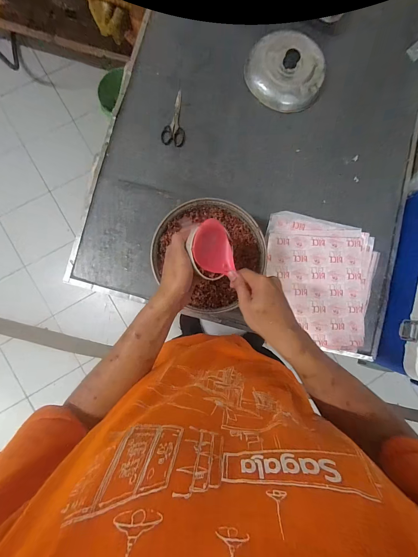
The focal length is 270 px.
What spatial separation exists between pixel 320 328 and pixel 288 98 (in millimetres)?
594

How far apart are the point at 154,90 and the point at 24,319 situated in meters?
1.24

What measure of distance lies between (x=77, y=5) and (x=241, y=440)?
1746 mm

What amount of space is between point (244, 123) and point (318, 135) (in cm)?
19.6

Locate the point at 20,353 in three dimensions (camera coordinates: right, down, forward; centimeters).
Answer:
(-98.9, 39.6, 140.2)

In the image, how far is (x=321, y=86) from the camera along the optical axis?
2.316 ft

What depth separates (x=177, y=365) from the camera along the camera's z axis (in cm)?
38.5

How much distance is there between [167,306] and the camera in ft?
1.28

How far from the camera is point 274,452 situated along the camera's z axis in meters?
0.22

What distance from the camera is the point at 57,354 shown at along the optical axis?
5.086ft

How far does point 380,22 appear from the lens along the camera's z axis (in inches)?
28.59

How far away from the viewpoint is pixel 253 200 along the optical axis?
70.2cm

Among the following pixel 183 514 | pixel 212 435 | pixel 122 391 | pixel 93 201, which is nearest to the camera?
pixel 183 514

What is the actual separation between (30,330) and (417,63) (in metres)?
1.82

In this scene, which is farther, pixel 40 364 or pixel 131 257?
pixel 40 364

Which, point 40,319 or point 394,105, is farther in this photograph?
point 40,319

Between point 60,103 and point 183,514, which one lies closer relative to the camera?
point 183,514

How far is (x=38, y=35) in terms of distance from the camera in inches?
49.17

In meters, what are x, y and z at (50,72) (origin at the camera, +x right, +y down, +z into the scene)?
(-0.843, -1.095, 1.422)

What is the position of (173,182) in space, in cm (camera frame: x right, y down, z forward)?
(-8.8, -24.2, 67.5)

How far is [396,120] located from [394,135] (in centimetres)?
4.2

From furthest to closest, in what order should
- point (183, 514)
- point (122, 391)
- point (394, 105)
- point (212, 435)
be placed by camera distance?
1. point (394, 105)
2. point (122, 391)
3. point (212, 435)
4. point (183, 514)

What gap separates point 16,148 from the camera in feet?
5.04
